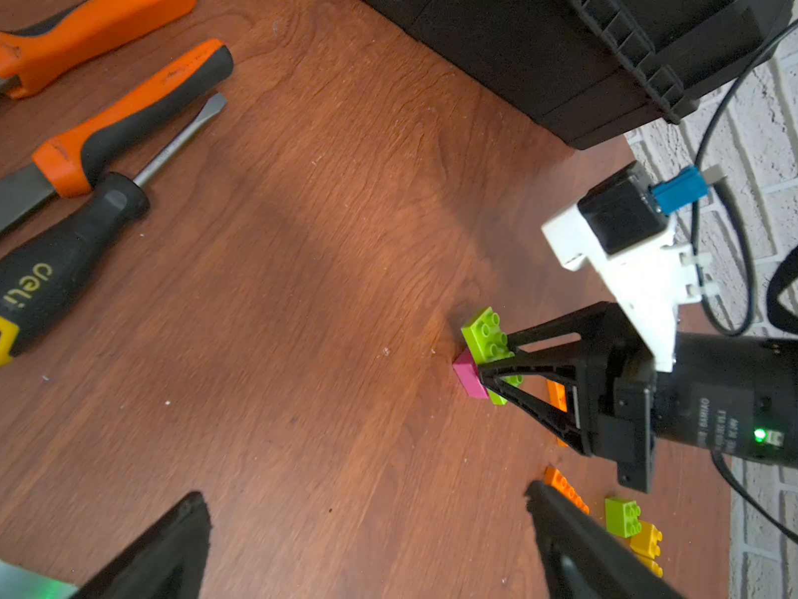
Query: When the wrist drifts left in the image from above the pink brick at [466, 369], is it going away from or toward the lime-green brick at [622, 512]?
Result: away from
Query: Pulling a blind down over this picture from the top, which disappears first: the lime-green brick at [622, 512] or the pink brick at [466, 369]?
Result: the pink brick
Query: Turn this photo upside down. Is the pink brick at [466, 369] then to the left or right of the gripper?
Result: left
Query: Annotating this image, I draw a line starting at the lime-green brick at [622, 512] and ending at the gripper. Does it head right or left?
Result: left
